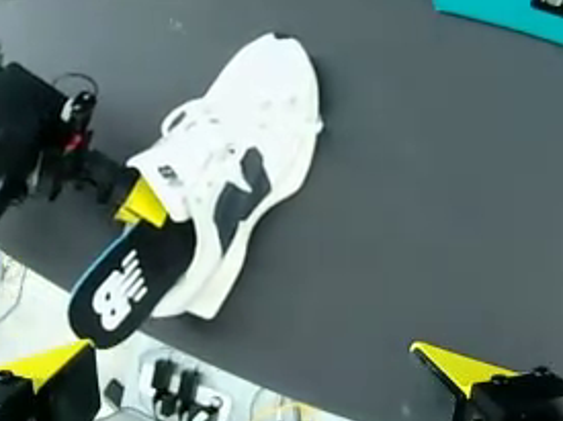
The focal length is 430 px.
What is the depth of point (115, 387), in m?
1.282
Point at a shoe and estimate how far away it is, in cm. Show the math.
Position in the image: (248, 125)
Edges: (160, 135), (269, 208)
Span in the image = √((269 − 160)² + (208 − 135)²) = 131 px
Real span ≈ 11.4 cm
Distance = focal length × real span / span in the image = 430 × 11.4 / 131 = 37.4 cm
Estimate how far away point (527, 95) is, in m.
0.350
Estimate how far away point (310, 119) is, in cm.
38.7
